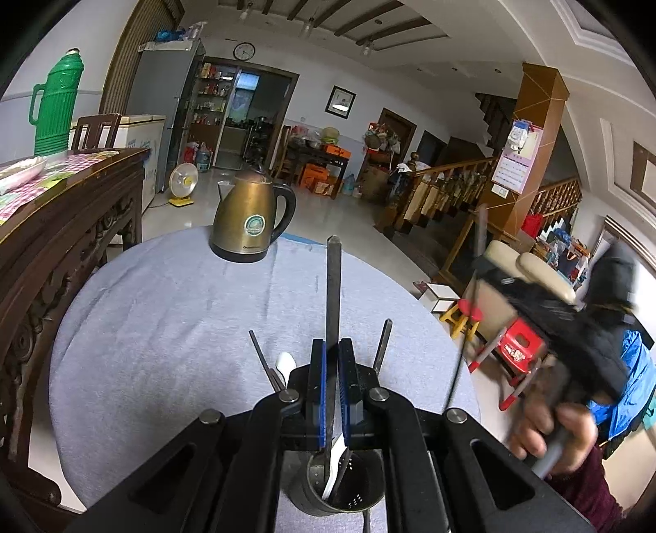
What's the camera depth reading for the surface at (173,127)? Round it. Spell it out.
One hundred ninety-two centimetres.
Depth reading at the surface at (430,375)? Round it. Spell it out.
Forty-seven centimetres.
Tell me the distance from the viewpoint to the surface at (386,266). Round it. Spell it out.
Two hundred forty-nine centimetres.
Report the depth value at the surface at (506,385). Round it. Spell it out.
One hundred forty-four centimetres.
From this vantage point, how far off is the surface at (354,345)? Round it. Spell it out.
Forty-eight centimetres.
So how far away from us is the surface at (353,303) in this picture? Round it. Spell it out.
Sixty-one centimetres.
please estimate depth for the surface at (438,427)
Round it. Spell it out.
Six centimetres.
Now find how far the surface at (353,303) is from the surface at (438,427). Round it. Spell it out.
Fifty-five centimetres.
